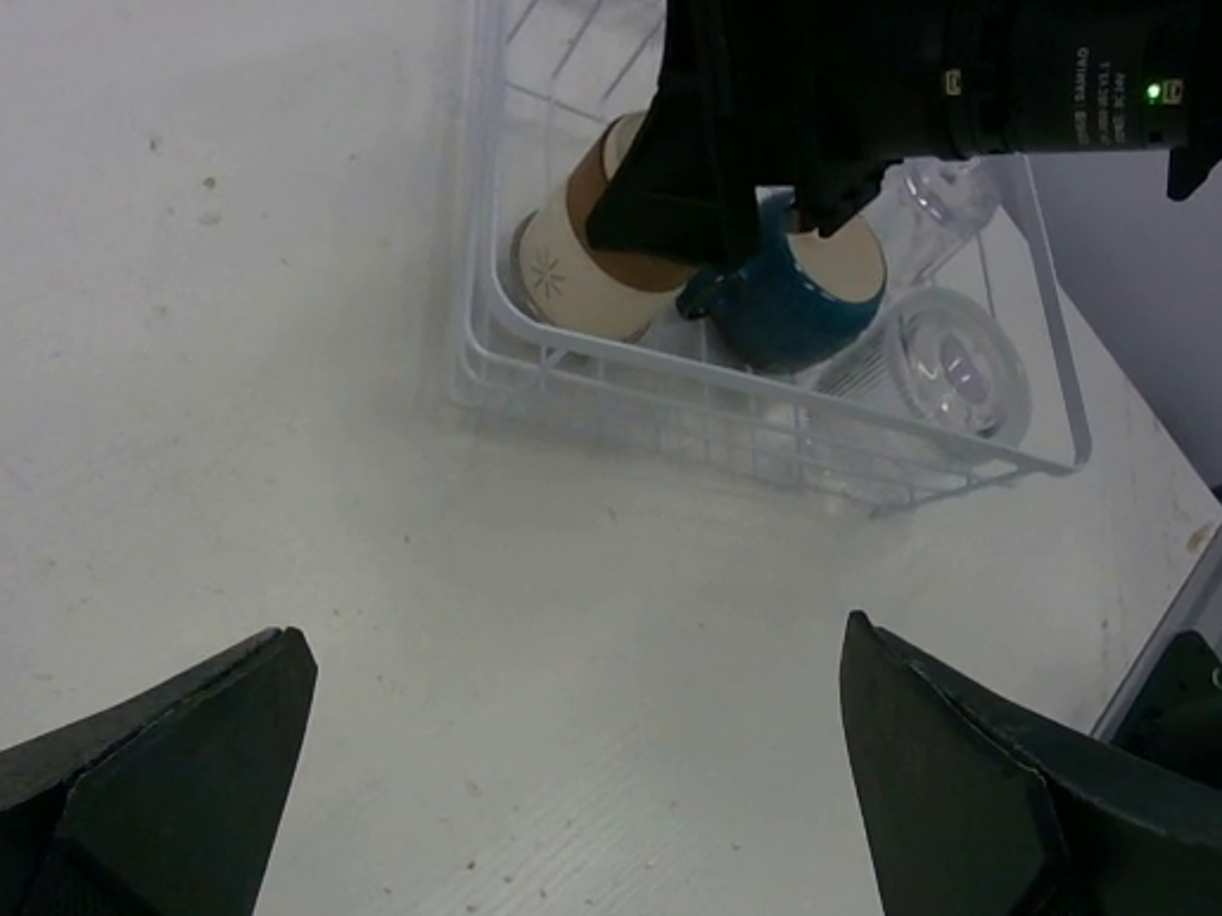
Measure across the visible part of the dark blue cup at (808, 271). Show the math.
True size ≈ 8.8 cm
Edge pixels: (734, 352), (856, 219)
Size in the image = sqrt((856 - 734)^2 + (352 - 219)^2) = 180 px
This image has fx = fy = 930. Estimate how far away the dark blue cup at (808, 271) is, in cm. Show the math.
Depth = focal length * true size / size in the image = 930 * 8.8 / 180 = 45.5 cm
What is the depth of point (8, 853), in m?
0.078
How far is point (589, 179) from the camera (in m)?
0.371
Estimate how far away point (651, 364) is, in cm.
34.7
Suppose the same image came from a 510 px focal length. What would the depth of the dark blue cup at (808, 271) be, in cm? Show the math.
Depth = focal length * true size / size in the image = 510 * 8.8 / 180 = 24.9 cm
